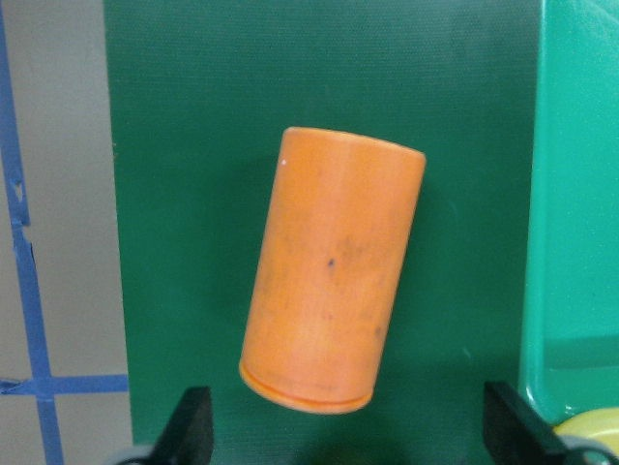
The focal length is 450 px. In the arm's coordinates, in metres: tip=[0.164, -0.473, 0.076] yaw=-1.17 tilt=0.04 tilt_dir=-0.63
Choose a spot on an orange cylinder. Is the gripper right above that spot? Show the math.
Orange cylinder: pixel (344, 194)
Going straight down, the gripper lands at: (341, 381)
Offset right in the picture ≈ -0.001 m
Offset up in the picture ≈ 0.071 m
Picture right, in the arm's axes = (cos(yaw), sin(yaw)) = (cos(-1.17), sin(-1.17)) = (0.390, -0.921)
Picture up, in the arm's axes = (-sin(yaw), cos(yaw)) = (0.921, 0.390)
Move = offset right * picture right + offset up * picture up = -0.001 * (0.390, -0.921) + 0.071 * (0.921, 0.390) = (0.065, 0.029) m
Target = tip + move = (0.164, -0.473) + (0.065, 0.029) = (0.229, -0.444) m
Distance to move = sqrt(0.065^2 + 0.029^2) = 0.071 m
Lined up (within 0.02 m)? 0.071 >= 0.02, so no
